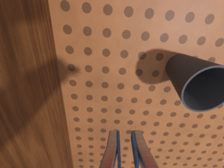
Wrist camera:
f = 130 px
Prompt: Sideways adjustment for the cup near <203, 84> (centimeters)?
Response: Approximately 15.1 centimeters right.

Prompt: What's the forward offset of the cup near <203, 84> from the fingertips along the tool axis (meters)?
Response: The cup near <203, 84> is 0.127 meters ahead.

